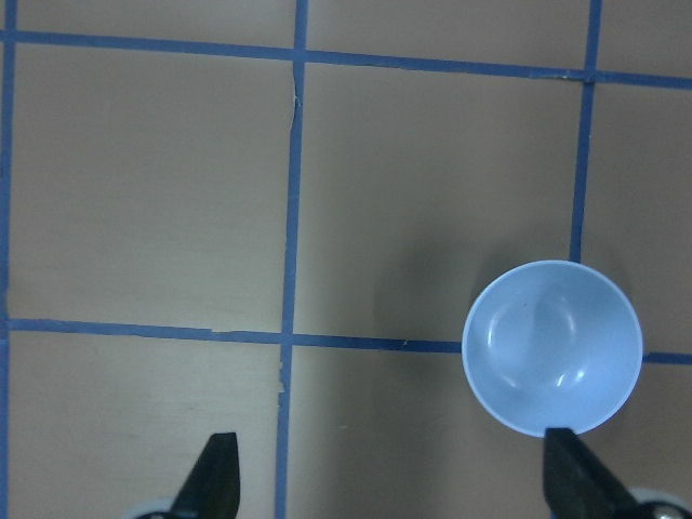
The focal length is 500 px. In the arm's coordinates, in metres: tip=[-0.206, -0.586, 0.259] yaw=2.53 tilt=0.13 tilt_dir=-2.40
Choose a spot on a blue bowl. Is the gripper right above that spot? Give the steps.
Blue bowl: at (554, 343)
Where the gripper would land: (358, 332)
Offset right in the image ≈ 0.166 m
Offset up in the image ≈ -0.012 m
Image right, in the arm's axes = (cos(yaw), sin(yaw)) = (cos(2.53), sin(2.53)) = (-0.819, 0.574)
Image up, in the arm's axes = (-sin(yaw), cos(yaw)) = (-0.574, -0.819)
Move = offset right · image right + offset up · image up = 0.166 · (-0.819, 0.574) + (-0.012) · (-0.574, -0.819) = (-0.129, 0.105) m
Target = tip + move = (-0.206, -0.586) + (-0.129, 0.105) = (-0.335, -0.481) m
Distance to move = √((-0.129)² + 0.105²) = 0.166 m
Lined up (within 0.02 m)? 0.166 ≥ 0.02, so no
